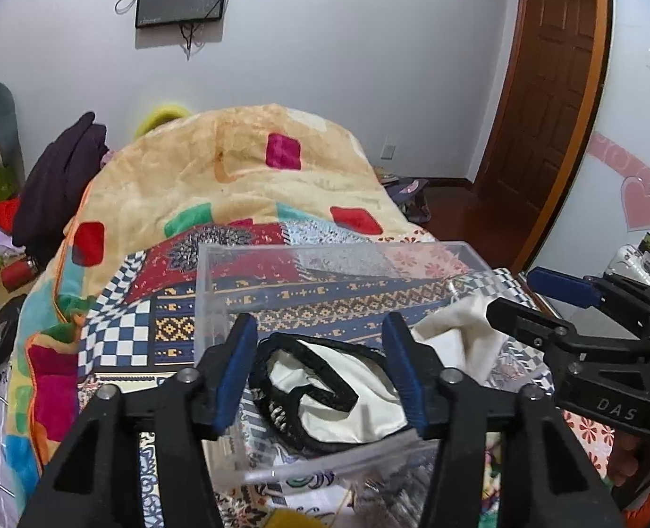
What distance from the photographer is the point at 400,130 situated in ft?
5.417

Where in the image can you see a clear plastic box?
(212, 299)

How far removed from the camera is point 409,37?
122.5cm

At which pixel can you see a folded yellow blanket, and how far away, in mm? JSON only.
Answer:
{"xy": [235, 173], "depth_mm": 569}

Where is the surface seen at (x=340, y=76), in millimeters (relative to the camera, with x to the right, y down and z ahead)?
(83, -978, 1293)

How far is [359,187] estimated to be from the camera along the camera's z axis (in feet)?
2.210

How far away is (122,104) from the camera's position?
96.7 centimetres

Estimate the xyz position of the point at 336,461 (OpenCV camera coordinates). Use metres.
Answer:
(0.005, 0.088, 0.108)

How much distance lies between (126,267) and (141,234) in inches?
6.02

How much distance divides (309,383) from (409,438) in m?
0.076

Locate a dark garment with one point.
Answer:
[60, 178]

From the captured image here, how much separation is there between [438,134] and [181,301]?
2002 mm

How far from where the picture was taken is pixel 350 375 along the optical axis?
0.205 m

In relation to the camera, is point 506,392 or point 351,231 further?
point 351,231

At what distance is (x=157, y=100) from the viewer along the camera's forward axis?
103.8 cm

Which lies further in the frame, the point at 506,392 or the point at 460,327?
the point at 460,327

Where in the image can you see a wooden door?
(552, 83)

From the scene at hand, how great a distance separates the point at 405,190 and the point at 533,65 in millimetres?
1412

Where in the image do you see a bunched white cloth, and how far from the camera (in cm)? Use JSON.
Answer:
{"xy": [457, 328], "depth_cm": 21.9}

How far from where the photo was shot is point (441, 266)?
30.2 cm

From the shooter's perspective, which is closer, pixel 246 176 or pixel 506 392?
pixel 506 392

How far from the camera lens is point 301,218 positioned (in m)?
0.454
